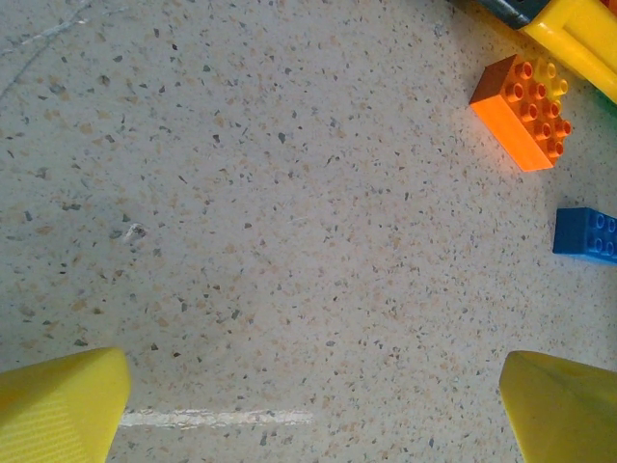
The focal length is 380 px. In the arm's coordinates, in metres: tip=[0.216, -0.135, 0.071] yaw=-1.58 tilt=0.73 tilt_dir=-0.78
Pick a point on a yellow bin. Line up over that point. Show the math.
Yellow bin: at (578, 34)
Where the gripper would land: (231, 322)
Offset right in the image ≈ 0.180 m
Offset up in the image ≈ 0.144 m
Image right, in the arm's axes = (cos(yaw), sin(yaw)) = (cos(-1.58), sin(-1.58)) = (-0.009, -1.000)
Image up, in the arm's axes = (-sin(yaw), cos(yaw)) = (1.000, -0.009)
Move = offset right × image right + offset up × image up = 0.180 × (-0.009, -1.000) + 0.144 × (1.000, -0.009) = (0.142, -0.181) m
Target = tip + move = (0.216, -0.135) + (0.142, -0.181) = (0.358, -0.316) m
Length of the move = √(0.142² + (-0.181)²) = 0.230 m
Already lined up (within 0.02 m)? 0.230 ≥ 0.02, so no
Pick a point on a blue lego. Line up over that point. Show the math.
Blue lego: at (586, 233)
Where the gripper would land: (231, 322)
Offset right in the image ≈ 0.232 m
Offset up in the image ≈ 0.036 m
Image right, in the arm's axes = (cos(yaw), sin(yaw)) = (cos(-1.58), sin(-1.58)) = (-0.009, -1.000)
Image up, in the arm's axes = (-sin(yaw), cos(yaw)) = (1.000, -0.009)
Move = offset right × image right + offset up × image up = 0.232 × (-0.009, -1.000) + 0.036 × (1.000, -0.009) = (0.034, -0.232) m
Target = tip + move = (0.216, -0.135) + (0.034, -0.232) = (0.250, -0.367) m
Length of the move = √(0.034² + (-0.232)²) = 0.234 m
Already lined up (within 0.02 m)? 0.234 ≥ 0.02, so no
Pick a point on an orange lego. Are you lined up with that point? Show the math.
Orange lego: at (523, 111)
Where the gripper would land: (231, 322)
Offset right in the image ≈ 0.158 m
Offset up in the image ≈ 0.103 m
Image right, in the arm's axes = (cos(yaw), sin(yaw)) = (cos(-1.58), sin(-1.58)) = (-0.009, -1.000)
Image up, in the arm's axes = (-sin(yaw), cos(yaw)) = (1.000, -0.009)
Move = offset right × image right + offset up × image up = 0.158 × (-0.009, -1.000) + 0.103 × (1.000, -0.009) = (0.102, -0.159) m
Target = tip + move = (0.216, -0.135) + (0.102, -0.159) = (0.318, -0.294) m
Length of the move = √(0.102² + (-0.159)²) = 0.189 m
Lined up (within 0.02 m)? 0.189 ≥ 0.02, so no
